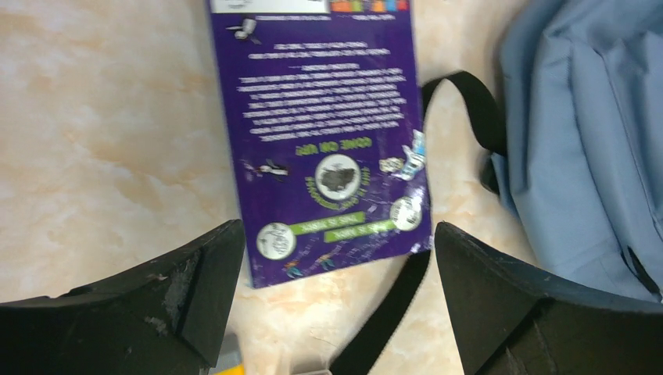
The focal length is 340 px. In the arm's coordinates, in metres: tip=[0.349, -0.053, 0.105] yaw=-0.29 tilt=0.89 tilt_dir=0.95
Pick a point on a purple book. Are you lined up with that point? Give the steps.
Purple book: pixel (316, 58)
Going straight down, the gripper lands at: (296, 213)
Offset right in the picture ≈ 0.011 m
Offset up in the picture ≈ 0.096 m
Picture right, in the arm's axes = (cos(yaw), sin(yaw)) = (cos(-0.29), sin(-0.29)) = (0.958, -0.286)
Picture up, in the arm's axes = (-sin(yaw), cos(yaw)) = (0.286, 0.958)
Move = offset right × picture right + offset up × picture up = 0.011 × (0.958, -0.286) + 0.096 × (0.286, 0.958) = (0.038, 0.089) m
New position = tip + move = (0.349, -0.053) + (0.038, 0.089) = (0.387, 0.036) m
Distance to move = √(0.038² + 0.089²) = 0.097 m
Lined up (within 0.02 m)? 0.097 ≥ 0.02, so no
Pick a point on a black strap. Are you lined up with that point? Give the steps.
Black strap: pixel (355, 359)
Going straight down, the gripper lands at: (296, 213)
Offset right in the picture ≈ 0.053 m
Offset up in the picture ≈ -0.117 m
Picture right, in the arm's axes = (cos(yaw), sin(yaw)) = (cos(-0.29), sin(-0.29)) = (0.958, -0.286)
Picture up, in the arm's axes = (-sin(yaw), cos(yaw)) = (0.286, 0.958)
Move = offset right × picture right + offset up × picture up = 0.053 × (0.958, -0.286) + (-0.117) × (0.286, 0.958) = (0.017, -0.127) m
New position = tip + move = (0.349, -0.053) + (0.017, -0.127) = (0.366, -0.180) m
Distance to move = √(0.017² + (-0.127)²) = 0.128 m
Lined up (within 0.02 m)? 0.128 ≥ 0.02, so no
